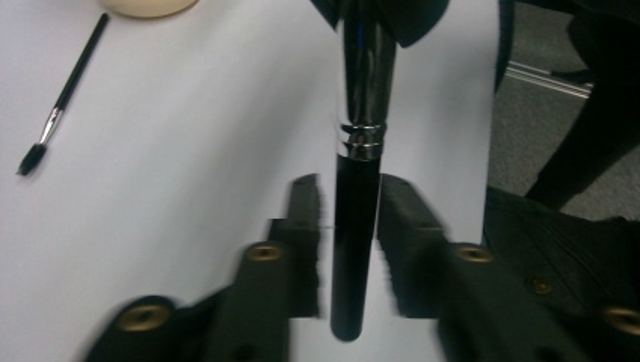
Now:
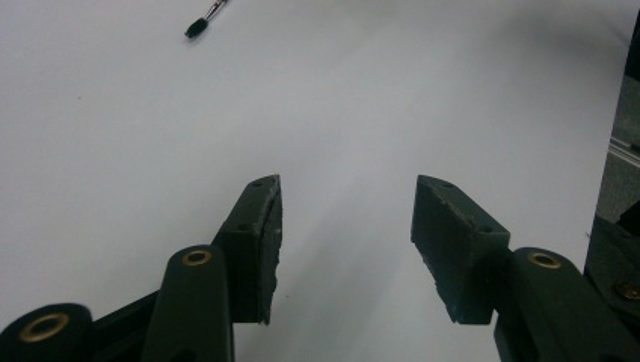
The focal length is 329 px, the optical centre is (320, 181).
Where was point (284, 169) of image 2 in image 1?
hidden
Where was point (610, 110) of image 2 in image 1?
[486, 126]
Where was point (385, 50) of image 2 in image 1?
[253, 120]
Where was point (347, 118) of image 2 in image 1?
[221, 223]
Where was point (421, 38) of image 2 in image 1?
[290, 92]
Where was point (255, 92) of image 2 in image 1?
[116, 222]
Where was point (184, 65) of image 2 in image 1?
[27, 211]
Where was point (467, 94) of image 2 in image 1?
hidden
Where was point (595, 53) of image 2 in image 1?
[467, 59]
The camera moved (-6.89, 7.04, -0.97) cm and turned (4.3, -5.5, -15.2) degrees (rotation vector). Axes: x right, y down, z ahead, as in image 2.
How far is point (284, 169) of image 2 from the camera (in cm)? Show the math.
Same point in image 1: hidden, so can't triangulate
Depth ≈ 19.5 cm
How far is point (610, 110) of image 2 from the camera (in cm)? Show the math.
Same point in image 1: (486, 126)
Lens distortion: small
With the camera's turn undone = (486, 126) rotated by (-4.3, 5.5, 15.2) degrees = (532, 200)
Shift in y = 200 - 110 = 90 px
Pixels from centre = 200 - 181 = 19 px
Depth = (focal length × move down - pixels from centre × move ahead) / shift = (329 × 7.04 - 19 × (-0.97)) / 90 = (2316.16 - (-18.43)) / 90 = 2334.59 / 90 = 25.9 cm
